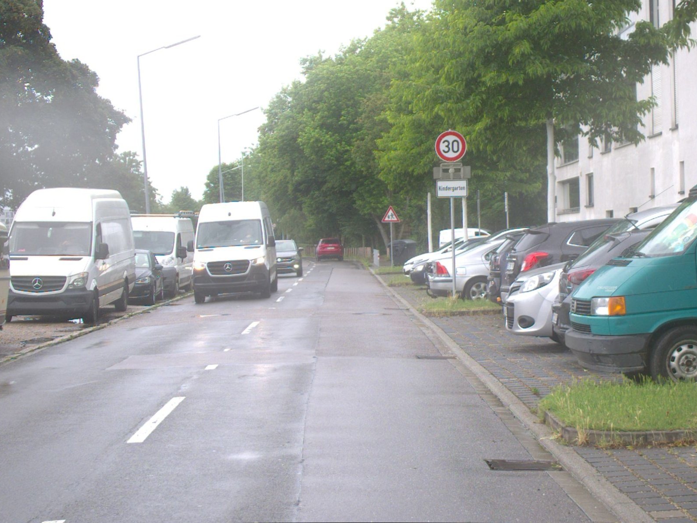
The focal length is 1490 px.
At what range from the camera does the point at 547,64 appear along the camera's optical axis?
26.6 m

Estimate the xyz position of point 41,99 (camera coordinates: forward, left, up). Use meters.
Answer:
(60.98, 12.55, 6.59)

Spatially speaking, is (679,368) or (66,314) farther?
(66,314)

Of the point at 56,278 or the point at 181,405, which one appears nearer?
the point at 181,405

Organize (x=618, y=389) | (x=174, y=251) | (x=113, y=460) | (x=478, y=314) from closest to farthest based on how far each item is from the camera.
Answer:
(x=113, y=460)
(x=618, y=389)
(x=478, y=314)
(x=174, y=251)

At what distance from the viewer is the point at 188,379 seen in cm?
1543

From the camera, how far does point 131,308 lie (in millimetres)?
34041

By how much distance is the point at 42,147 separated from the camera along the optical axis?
226 feet

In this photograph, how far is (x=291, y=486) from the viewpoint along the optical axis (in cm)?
886

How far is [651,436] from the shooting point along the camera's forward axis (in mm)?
10249

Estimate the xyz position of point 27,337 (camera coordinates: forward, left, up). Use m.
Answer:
(24.76, 5.32, -1.24)

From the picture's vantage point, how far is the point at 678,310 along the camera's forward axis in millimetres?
12757

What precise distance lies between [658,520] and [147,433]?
4.69m

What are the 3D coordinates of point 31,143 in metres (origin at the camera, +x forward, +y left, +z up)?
(68.54, 14.55, 5.40)

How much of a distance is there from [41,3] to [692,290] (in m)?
52.2

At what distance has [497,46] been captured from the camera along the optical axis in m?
27.2

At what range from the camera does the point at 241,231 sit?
40531 millimetres

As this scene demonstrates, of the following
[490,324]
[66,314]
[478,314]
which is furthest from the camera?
[66,314]

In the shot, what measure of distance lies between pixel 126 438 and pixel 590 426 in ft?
11.2

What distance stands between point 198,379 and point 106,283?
15108 millimetres

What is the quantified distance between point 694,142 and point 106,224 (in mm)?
18704

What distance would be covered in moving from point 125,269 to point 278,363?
16.1 m

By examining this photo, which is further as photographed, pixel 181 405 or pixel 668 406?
pixel 181 405
